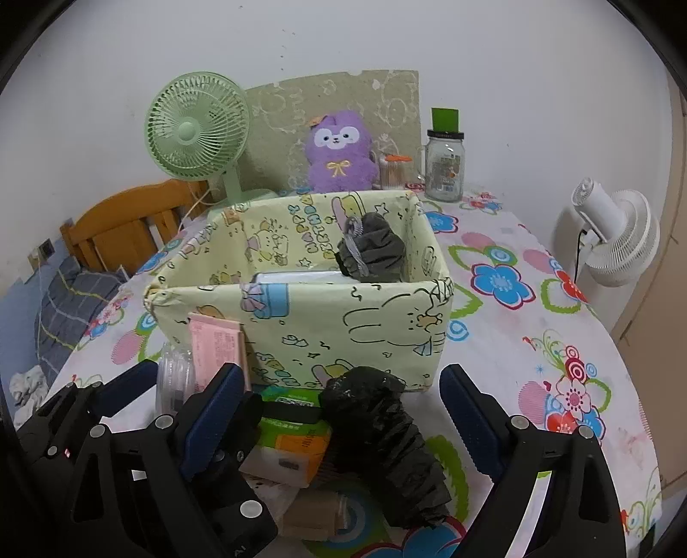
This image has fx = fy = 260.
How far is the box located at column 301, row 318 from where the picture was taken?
14 centimeters
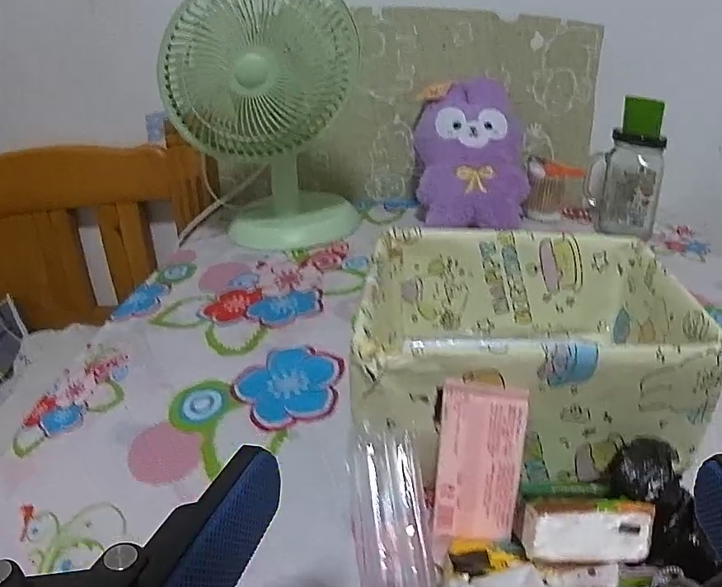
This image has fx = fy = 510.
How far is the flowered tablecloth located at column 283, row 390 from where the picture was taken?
37 centimeters
